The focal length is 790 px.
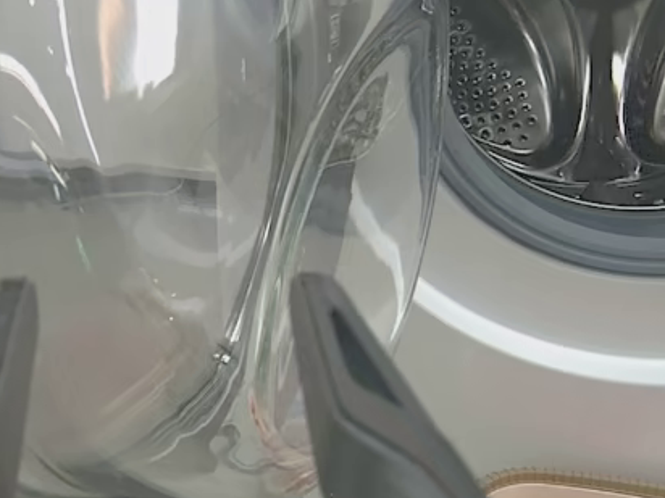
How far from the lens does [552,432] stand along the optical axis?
0.622 meters

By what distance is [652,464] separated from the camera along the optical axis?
621mm

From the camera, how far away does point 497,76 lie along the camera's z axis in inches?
20.60

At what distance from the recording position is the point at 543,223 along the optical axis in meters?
0.564

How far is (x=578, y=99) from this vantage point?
0.530 m

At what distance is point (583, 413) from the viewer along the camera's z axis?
61.1 cm

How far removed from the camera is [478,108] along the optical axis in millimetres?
533

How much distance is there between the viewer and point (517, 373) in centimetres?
60.6

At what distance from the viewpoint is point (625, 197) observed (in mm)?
555
